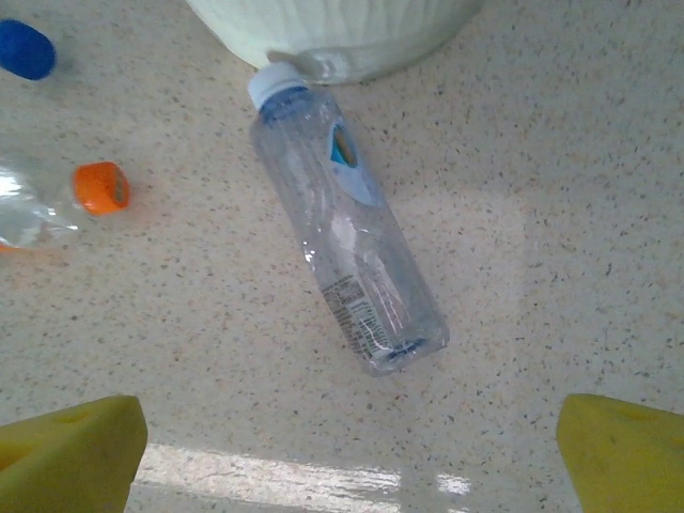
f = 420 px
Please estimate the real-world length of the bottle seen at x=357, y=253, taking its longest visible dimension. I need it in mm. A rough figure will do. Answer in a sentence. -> Along its longest axis, the bottle seen at x=357, y=253 measures 178 mm.
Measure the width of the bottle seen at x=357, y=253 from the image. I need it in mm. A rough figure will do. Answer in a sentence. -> The span of the bottle seen at x=357, y=253 from edge to edge is 52 mm.
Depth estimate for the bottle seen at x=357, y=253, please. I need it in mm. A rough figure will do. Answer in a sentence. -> The estimated depth of the bottle seen at x=357, y=253 from the camera is 213 mm.
